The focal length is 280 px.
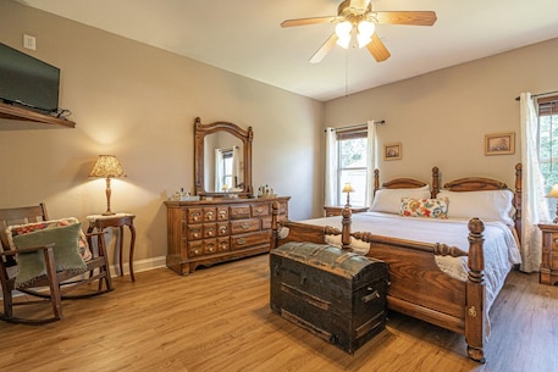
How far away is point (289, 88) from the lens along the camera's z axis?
5014 millimetres

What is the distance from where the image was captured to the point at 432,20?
2.04 m

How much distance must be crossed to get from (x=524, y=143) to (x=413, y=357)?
119 inches

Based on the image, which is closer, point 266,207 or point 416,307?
point 416,307

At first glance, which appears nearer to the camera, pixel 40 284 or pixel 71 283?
pixel 40 284

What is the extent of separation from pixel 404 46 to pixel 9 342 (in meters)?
4.58

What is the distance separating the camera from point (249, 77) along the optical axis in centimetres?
454

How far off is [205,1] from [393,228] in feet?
9.20

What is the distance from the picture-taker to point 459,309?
68.3 inches

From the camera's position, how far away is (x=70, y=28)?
3131 millimetres

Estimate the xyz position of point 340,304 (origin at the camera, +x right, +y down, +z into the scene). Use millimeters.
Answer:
(419, 784, 1841)

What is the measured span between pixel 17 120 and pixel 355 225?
3.44 m

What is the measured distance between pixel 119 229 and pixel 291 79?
10.7 feet

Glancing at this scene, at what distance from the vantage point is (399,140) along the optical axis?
444 centimetres

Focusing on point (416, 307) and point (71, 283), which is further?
point (71, 283)

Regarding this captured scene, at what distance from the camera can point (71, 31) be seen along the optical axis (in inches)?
123

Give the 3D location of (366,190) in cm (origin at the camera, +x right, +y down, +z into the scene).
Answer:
(160, 8, 486)

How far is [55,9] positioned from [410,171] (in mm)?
4778

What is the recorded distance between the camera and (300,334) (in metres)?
2.05

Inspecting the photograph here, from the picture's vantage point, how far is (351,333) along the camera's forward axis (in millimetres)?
1774

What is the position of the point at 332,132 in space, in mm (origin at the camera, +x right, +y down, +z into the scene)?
(1108, -1077, 5464)

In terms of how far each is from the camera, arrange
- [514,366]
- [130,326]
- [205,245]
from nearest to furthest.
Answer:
[514,366], [130,326], [205,245]

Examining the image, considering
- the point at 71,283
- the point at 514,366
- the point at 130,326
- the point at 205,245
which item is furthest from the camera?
the point at 205,245
